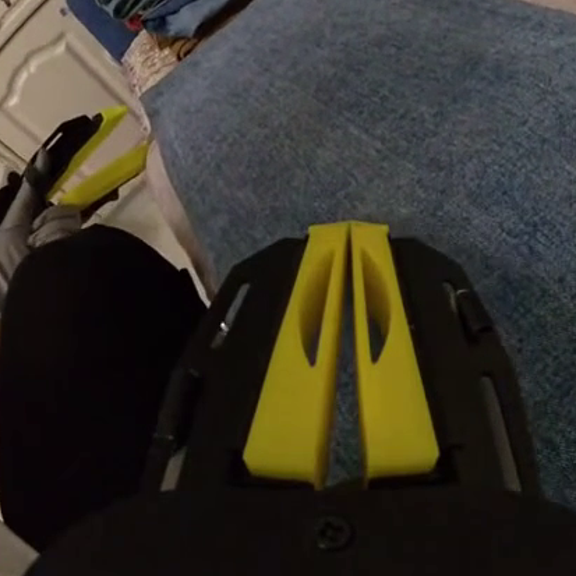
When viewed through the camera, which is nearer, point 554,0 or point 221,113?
point 554,0

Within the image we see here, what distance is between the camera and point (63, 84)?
1.51 meters

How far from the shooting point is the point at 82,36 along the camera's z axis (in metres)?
1.40

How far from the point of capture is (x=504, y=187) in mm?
249

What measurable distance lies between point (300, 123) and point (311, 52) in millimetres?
143

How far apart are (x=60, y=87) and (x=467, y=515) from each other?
2039 mm

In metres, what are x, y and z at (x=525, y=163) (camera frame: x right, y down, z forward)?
(0.174, -0.089, 0.246)

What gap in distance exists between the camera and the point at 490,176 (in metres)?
0.26

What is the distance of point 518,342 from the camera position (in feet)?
0.69

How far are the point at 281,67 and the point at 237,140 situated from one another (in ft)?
0.42

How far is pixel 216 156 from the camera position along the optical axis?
45.5 centimetres

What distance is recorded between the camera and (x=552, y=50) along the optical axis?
0.26 m

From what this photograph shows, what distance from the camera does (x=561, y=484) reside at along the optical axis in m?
0.17

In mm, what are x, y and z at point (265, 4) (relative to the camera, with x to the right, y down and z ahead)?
(-59, -507, 601)

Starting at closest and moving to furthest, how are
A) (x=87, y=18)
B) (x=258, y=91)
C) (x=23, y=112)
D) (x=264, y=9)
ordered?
(x=258, y=91), (x=264, y=9), (x=87, y=18), (x=23, y=112)

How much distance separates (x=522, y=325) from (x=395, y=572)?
210 mm

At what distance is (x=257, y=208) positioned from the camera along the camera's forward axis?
0.38m

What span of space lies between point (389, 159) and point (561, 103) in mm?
156

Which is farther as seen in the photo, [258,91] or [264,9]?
[264,9]

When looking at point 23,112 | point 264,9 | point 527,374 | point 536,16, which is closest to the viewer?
point 527,374

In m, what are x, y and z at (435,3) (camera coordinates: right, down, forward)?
(0.171, -0.345, 0.374)

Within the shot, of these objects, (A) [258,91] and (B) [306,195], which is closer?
(B) [306,195]

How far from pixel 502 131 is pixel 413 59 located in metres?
0.15
